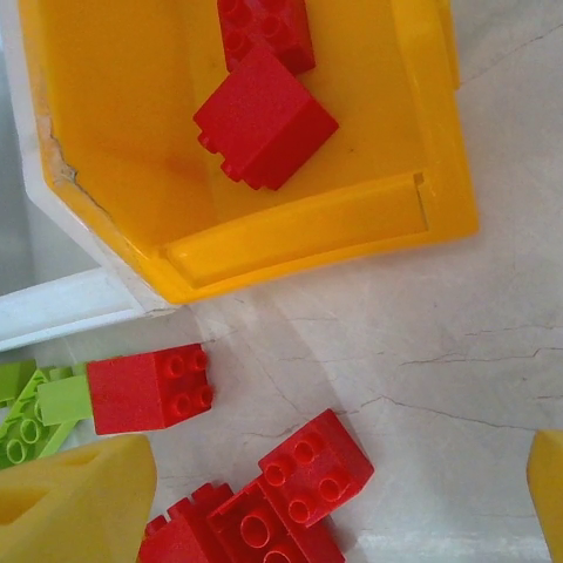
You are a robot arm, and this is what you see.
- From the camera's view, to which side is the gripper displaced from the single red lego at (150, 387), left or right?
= right
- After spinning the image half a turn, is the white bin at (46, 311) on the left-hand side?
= no
